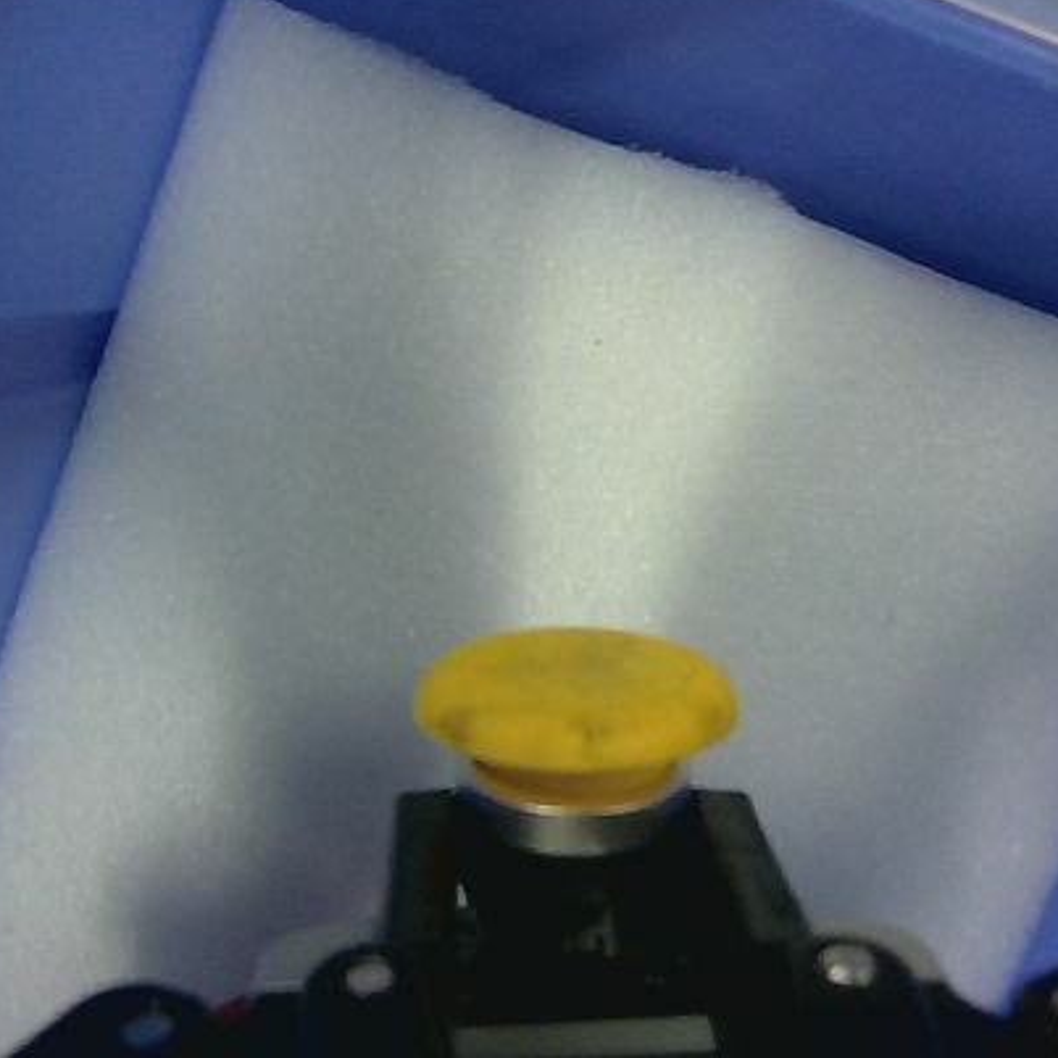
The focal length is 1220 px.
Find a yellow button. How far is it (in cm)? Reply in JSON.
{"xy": [572, 717], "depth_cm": 14.7}
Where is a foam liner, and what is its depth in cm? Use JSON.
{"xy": [461, 372], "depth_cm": 19.1}
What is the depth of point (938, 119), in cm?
16.5
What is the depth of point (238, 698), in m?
0.198
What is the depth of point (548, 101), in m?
0.188
